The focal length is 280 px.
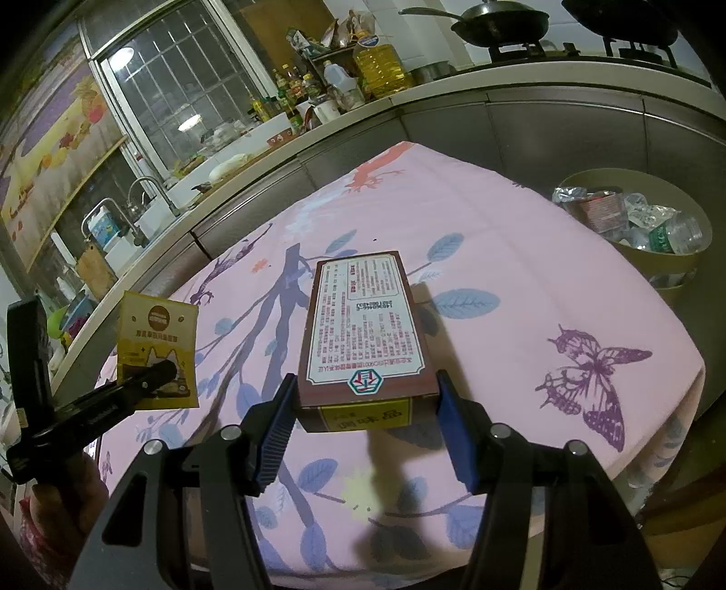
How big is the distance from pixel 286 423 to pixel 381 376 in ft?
0.14

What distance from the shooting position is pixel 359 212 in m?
0.35

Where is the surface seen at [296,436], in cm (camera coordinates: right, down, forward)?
(-4.7, 8.5, 16.9)

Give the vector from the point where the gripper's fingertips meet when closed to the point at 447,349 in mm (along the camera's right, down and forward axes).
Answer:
(49, -12, 35)

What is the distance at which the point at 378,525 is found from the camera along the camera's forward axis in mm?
111

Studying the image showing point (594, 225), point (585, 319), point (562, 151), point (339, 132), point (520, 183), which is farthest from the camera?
point (339, 132)

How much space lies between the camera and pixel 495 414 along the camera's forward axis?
0.12 meters

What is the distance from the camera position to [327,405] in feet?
0.34

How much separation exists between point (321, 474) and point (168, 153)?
1.57 meters

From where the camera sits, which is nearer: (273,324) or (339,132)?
(273,324)

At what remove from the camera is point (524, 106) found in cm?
38.1

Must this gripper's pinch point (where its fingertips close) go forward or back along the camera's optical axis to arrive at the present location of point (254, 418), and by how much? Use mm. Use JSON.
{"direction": "back", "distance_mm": 44}

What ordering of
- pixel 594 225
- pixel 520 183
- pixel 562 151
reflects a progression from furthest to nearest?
pixel 520 183, pixel 562 151, pixel 594 225

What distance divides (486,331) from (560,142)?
19.75 inches

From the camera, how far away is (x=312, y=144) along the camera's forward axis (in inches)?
27.59

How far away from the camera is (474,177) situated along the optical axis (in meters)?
0.27

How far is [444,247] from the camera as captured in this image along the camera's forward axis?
222mm

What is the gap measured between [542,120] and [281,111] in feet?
3.67

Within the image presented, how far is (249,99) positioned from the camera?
1.02m

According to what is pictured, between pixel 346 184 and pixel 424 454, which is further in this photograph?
pixel 346 184

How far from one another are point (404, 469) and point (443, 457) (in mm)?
21

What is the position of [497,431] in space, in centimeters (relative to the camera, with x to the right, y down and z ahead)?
(4.1, 3.8, 7.4)

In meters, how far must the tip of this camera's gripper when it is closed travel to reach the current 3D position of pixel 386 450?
0.04

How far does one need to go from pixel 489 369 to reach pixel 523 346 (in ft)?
0.08

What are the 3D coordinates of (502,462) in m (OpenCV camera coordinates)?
(0.038, 0.042, 0.062)

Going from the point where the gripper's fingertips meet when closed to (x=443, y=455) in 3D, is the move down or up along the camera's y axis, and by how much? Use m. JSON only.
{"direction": "down", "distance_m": 0.037}

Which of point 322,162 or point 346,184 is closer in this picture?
point 346,184
